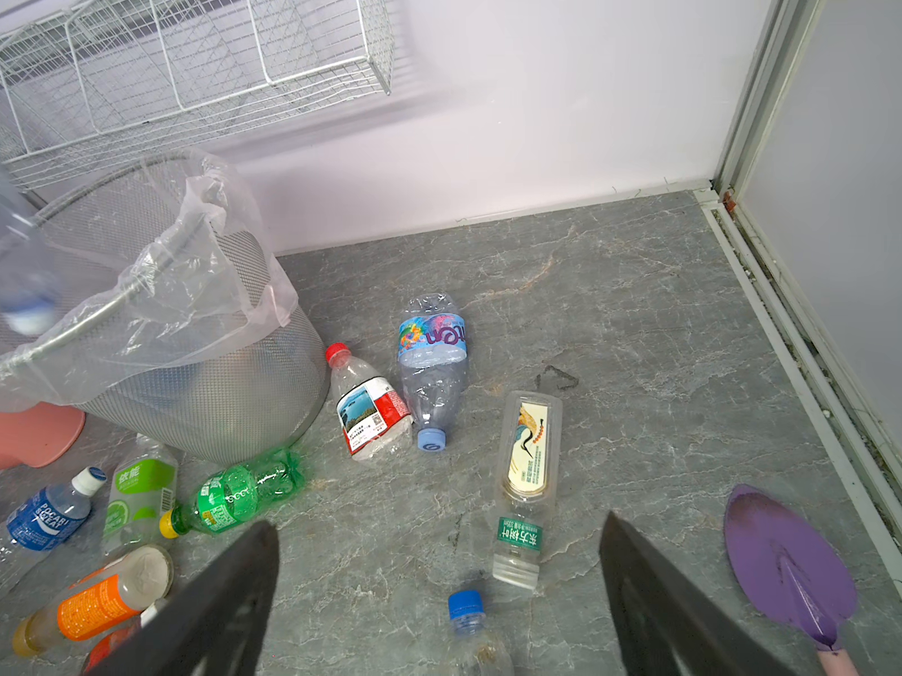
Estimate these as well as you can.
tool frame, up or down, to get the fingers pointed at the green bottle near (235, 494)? down
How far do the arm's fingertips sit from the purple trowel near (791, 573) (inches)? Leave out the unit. 14.7
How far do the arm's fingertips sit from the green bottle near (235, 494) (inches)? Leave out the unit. 16.1
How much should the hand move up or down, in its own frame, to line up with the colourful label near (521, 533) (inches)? down 8.6
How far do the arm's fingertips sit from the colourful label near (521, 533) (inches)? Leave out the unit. 11.2
